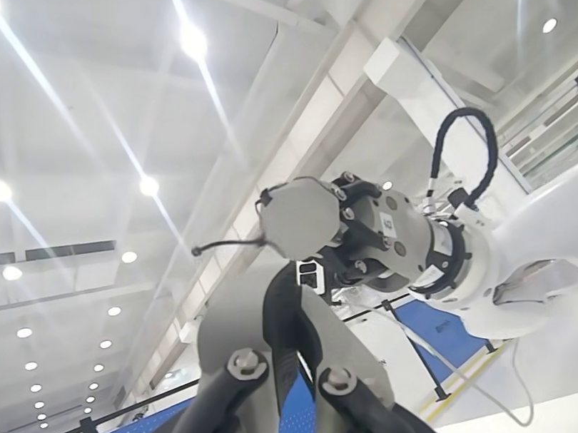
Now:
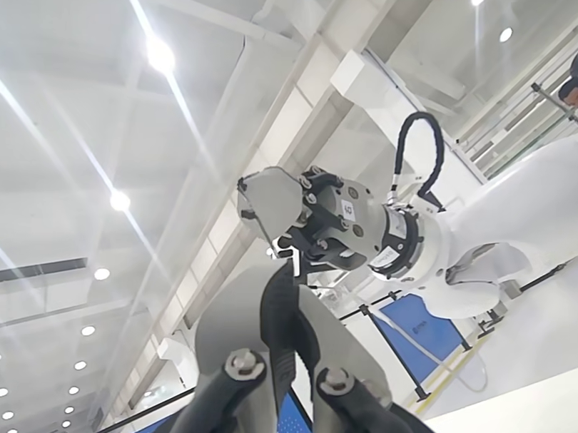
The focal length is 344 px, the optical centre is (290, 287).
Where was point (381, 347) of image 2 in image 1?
[402, 344]
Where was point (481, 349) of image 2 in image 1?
[503, 356]
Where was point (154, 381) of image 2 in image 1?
[175, 364]
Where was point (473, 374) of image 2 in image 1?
[496, 378]
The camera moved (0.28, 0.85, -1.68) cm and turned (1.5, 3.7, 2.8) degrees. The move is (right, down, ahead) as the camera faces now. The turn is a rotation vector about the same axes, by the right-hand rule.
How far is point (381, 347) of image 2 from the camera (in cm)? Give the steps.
In image 1: (402, 344)
Lens distortion: small
With the camera's turn undone = (402, 344) rotated by (-1.5, -3.7, -2.8) degrees = (381, 347)
Disparity in x = 381 - 381 = 0 px, too small to triangulate
Depth by eye ≈ 342.2 cm
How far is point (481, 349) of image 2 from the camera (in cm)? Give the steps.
In image 1: (503, 356)
Lens distortion: small
With the camera's turn undone = (503, 356) rotated by (-1.5, -3.7, -2.8) degrees = (478, 353)
Disparity in y = 353 - 349 = 4 px, too small to triangulate
Depth by eye ≈ 365.5 cm
